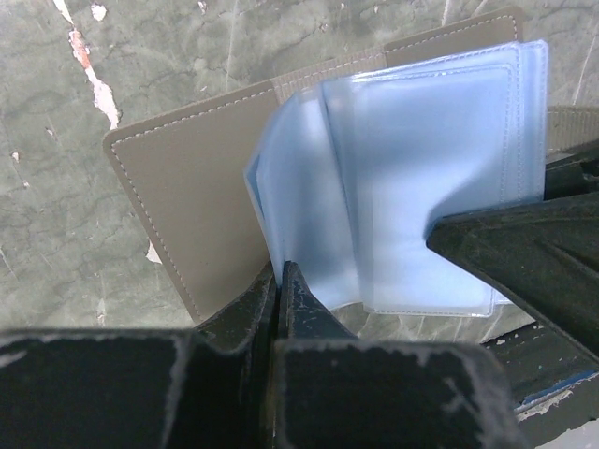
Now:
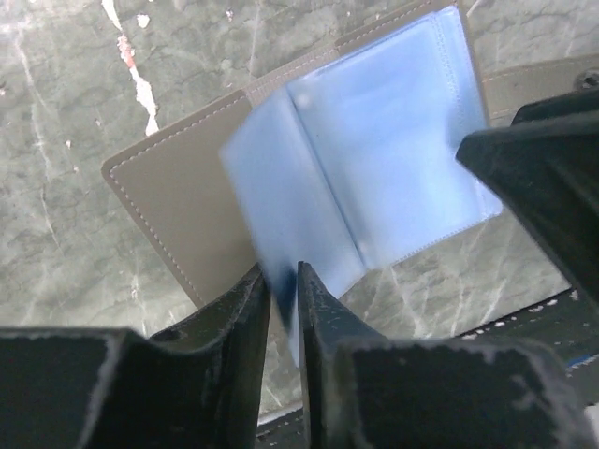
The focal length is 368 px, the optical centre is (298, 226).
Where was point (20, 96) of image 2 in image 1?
out of view
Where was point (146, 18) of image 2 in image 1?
[102, 9]
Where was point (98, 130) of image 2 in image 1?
[51, 140]
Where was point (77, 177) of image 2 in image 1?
[28, 193]
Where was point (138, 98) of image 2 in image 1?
[96, 104]
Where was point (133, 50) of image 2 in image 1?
[88, 48]
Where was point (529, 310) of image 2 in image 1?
[533, 327]
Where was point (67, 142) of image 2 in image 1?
[15, 154]
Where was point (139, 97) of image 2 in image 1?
[98, 103]
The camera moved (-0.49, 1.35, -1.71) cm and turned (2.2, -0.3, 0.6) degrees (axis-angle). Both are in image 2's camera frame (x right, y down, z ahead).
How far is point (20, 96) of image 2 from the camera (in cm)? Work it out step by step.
In image 1: out of view, so can't triangulate
Estimated depth ≈ 12.6 cm
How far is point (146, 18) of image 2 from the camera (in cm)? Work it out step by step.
In image 1: (102, 9)
Lens distortion: small
Without the rotation = (102, 9) rotated by (-2.2, 0.3, -0.6) degrees = (106, 30)
Parallax in x = 106 − 146 = -40 px
Pixels from centre = 106 − 298 = -192 px
Depth = (focal length × move right − pixels from centre × move ahead) / parallax = (368 × (-0.49) − (-192) × (-1.71)) / (-40) = (-180.32 − 328.32) / (-40) = -508.64 / (-40) = 12.7 cm
